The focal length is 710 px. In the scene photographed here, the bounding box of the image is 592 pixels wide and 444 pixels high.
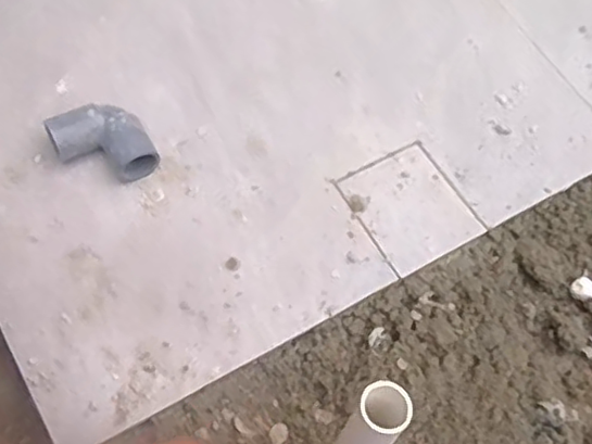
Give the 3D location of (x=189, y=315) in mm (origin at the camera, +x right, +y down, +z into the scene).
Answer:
(-89, 78, 588)

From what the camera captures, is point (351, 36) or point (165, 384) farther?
point (351, 36)

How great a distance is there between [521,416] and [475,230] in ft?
0.547

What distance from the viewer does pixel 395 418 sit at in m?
0.435

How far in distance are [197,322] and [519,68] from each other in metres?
0.421

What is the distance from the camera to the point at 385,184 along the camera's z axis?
0.672 metres

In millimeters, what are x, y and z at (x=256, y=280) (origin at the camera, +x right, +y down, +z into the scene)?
(-35, 51, 615)

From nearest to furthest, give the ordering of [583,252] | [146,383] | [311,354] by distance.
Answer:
[146,383]
[311,354]
[583,252]

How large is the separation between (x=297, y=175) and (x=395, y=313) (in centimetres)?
15.4

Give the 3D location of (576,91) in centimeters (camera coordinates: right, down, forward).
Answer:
(28.0, -13.0, 74.5)

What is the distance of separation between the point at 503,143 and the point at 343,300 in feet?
0.760

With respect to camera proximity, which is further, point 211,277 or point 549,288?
point 549,288

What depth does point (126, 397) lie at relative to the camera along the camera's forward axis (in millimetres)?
551

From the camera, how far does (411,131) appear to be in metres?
0.696

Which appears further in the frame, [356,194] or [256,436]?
[356,194]

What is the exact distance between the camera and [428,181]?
2.232 feet

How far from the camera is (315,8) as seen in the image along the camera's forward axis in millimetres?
751

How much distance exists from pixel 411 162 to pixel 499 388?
21.8 cm

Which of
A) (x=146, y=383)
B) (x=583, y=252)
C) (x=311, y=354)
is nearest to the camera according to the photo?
(x=146, y=383)

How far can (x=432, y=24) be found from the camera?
75.1cm

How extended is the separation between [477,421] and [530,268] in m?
0.149

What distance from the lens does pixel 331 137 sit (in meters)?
0.684

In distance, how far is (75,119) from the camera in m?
0.613
